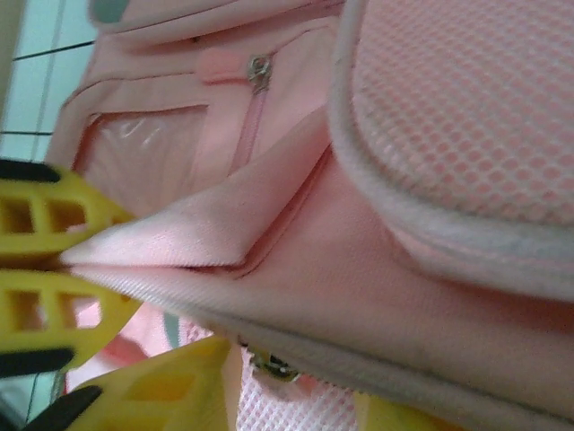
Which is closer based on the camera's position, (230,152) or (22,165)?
(22,165)

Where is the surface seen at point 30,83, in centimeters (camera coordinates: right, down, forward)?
(-32.1, -17.1, 43.9)

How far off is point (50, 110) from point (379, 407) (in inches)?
18.71

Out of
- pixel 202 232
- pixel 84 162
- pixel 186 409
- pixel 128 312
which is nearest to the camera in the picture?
pixel 186 409

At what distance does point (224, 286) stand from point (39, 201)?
61 millimetres

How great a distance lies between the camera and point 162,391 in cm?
7.2

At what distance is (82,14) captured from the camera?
1.276 feet

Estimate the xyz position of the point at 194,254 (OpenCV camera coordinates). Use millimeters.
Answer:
(-22, 8, 83)

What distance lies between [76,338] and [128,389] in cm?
4.0

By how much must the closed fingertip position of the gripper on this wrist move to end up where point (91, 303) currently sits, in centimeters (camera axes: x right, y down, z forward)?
(-5.9, -1.0, 1.0)

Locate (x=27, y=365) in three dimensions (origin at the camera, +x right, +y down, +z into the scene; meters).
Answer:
(-0.063, 0.035, 0.085)

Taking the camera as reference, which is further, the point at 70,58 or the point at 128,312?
the point at 70,58

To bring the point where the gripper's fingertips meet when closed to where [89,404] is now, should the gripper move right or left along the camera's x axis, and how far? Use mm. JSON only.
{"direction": "left", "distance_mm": 36}

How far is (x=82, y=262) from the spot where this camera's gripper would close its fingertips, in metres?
0.062

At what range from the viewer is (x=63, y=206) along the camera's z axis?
0.103m

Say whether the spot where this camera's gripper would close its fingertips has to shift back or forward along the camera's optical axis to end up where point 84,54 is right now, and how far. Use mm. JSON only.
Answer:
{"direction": "forward", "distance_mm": 286}

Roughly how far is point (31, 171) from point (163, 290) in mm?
54

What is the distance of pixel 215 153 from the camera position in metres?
0.142

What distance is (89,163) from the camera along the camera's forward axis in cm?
18.8

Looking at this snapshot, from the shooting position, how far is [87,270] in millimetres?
95

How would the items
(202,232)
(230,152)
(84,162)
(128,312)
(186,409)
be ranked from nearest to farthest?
(186,409) < (202,232) < (128,312) < (230,152) < (84,162)

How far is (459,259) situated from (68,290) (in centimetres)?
9.7

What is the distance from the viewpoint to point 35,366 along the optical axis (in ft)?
0.283

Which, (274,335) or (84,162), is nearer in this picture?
(274,335)

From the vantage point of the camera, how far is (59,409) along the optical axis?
5.9 cm

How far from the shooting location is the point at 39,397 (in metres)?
0.351

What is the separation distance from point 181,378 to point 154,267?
0.028 m
